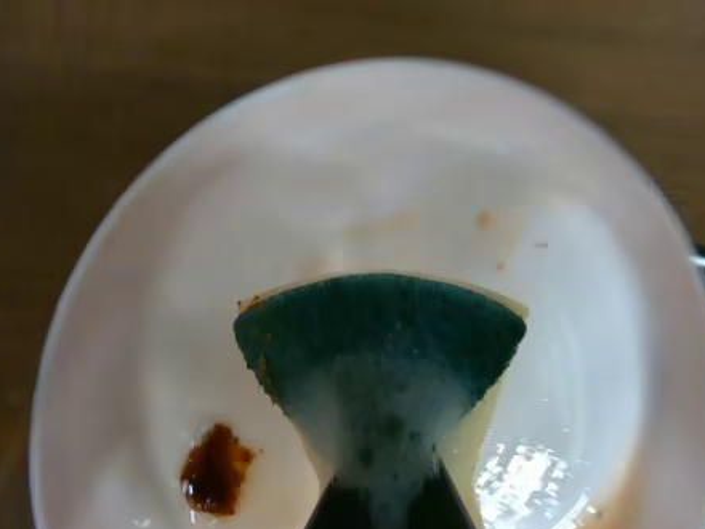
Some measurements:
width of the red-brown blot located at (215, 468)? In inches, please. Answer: about 0.7 in
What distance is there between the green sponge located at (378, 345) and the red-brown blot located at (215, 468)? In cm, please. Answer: about 9.4 cm
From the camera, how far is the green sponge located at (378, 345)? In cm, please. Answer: about 8.2 cm
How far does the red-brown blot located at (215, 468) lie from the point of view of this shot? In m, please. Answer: about 0.150 m
